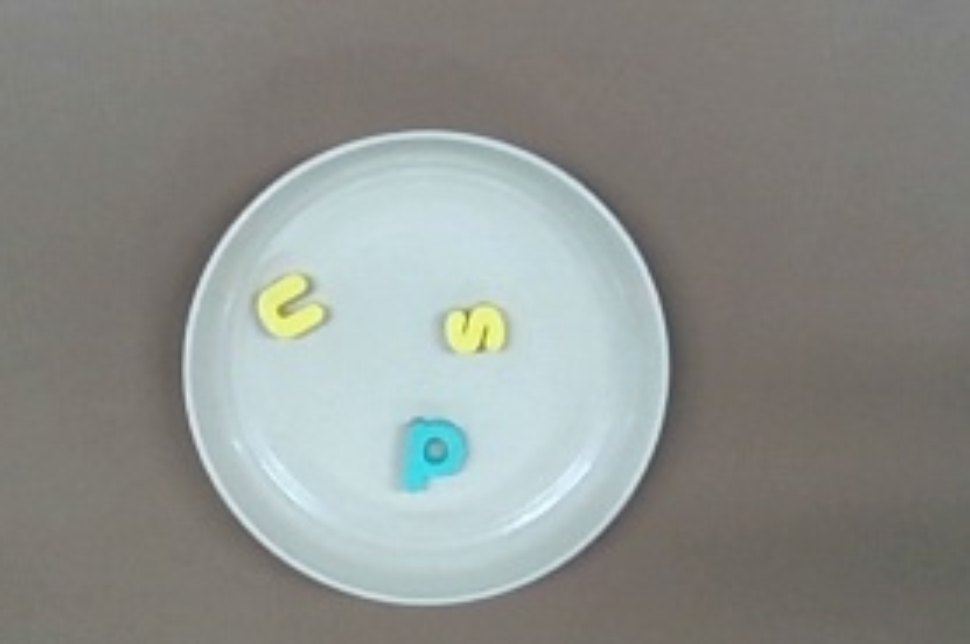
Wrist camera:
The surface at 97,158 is 0.000 m above the work surface.
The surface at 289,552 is 0.017 m above the work surface.
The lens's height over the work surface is 0.565 m.
